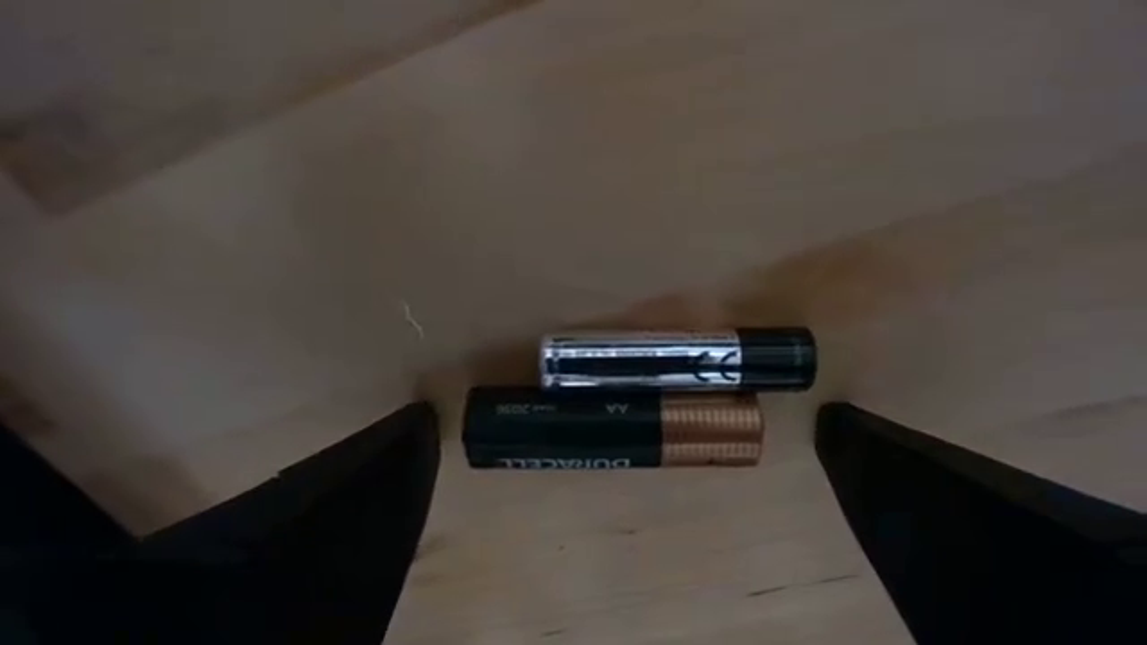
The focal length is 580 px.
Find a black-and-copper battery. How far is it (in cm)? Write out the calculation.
Pixel: (534, 429)
Endpoints: (465, 428), (764, 428)
Apparent span = 764 - 465 = 299 px
Actual span ~ 4.5 cm
Distance from the camera = focal length * actual span / apparent span = 580 * 4.5 / 299 = 8.7 cm
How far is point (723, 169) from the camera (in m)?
0.08
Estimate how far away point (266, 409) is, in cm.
10.3
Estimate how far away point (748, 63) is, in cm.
7.0
